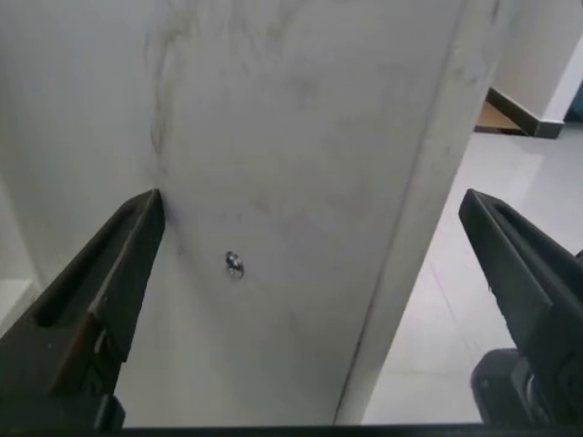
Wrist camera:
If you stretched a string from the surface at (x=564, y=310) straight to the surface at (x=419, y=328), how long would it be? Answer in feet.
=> 3.0 ft
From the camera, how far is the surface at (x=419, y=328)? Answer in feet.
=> 3.0 ft
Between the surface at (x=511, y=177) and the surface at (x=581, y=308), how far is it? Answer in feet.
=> 5.4 ft
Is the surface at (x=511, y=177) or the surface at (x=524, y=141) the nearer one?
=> the surface at (x=511, y=177)
